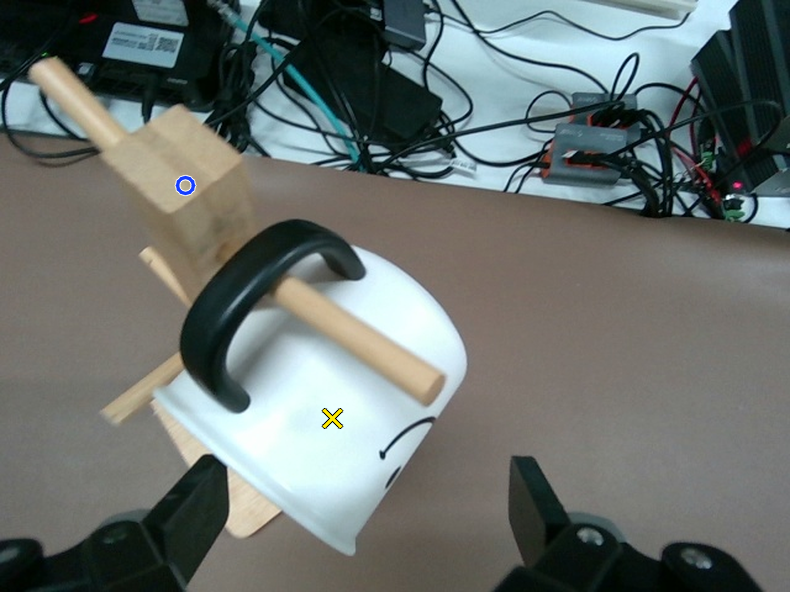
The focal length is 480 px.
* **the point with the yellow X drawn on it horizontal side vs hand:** left
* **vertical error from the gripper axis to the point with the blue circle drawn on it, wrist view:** up: 0.09 m
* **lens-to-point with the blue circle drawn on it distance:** 0.12 m
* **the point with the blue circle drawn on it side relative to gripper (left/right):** left
